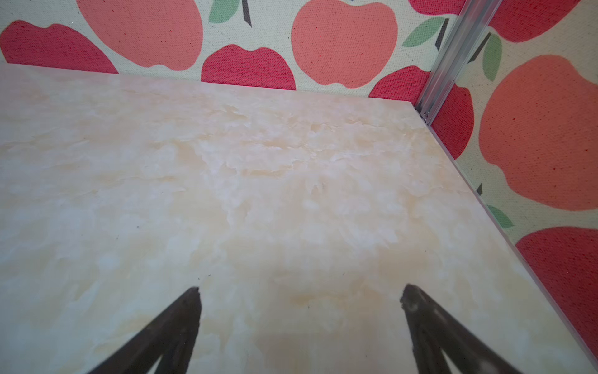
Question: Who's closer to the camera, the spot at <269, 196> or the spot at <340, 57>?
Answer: The spot at <269, 196>.

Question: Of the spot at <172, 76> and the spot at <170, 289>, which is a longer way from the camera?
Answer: The spot at <172, 76>.

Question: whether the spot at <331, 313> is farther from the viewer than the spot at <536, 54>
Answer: No.

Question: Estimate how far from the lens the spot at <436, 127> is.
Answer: 17.0 inches.

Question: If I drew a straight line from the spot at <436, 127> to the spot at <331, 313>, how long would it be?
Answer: 16.5 inches.

